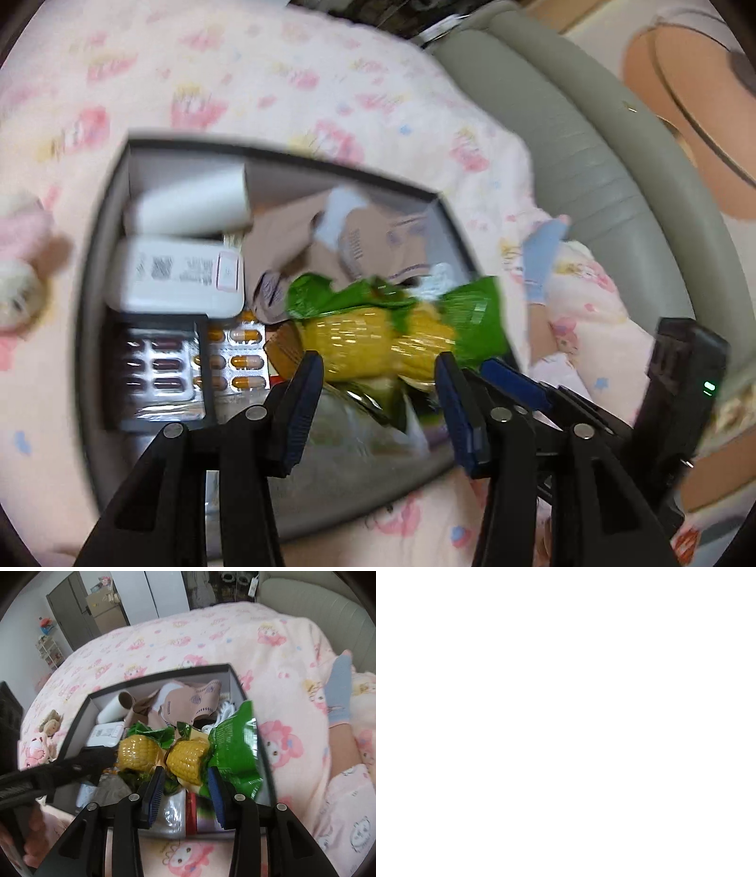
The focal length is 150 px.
Compute the depth of the pink cartoon-print blanket at pixel (211, 634) in camera coordinates. Answer: That's 16.3 inches.
Is the spot at pixel (274, 649) farther from the camera than the vacuum-packed corn packet at pixel (188, 759), or is it the other way around? Answer: The farther one is the spot at pixel (274, 649).
The spot at pixel (203, 749) is how far from the camera? Answer: The camera is 5.7 inches from the spot at pixel (203, 749).
Is the spot at pixel (264, 725) out past 6 inches from the camera? Reply YES or NO. Answer: YES
What's the distance from my viewpoint to the spot at pixel (287, 724)? Answer: It's 7.0 inches away.
